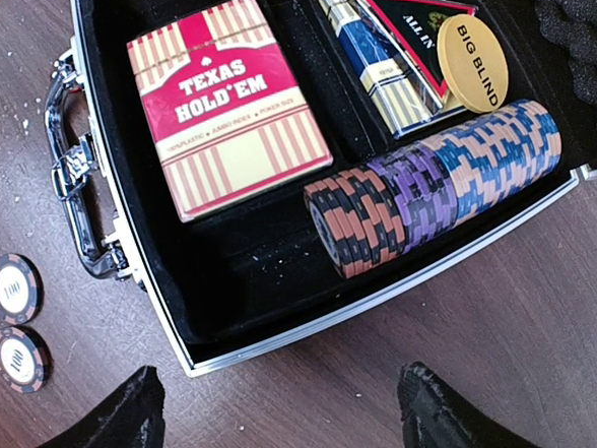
Operator: To push the yellow disc off the farther of the photo's left and right edges, which side of it do I poke, right or left? Format: JSON
Robot: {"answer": "right"}
Operator: Would lifting the yellow disc straight up in the picture leave it on the right side of the image? Format: JSON
Robot: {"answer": "yes"}
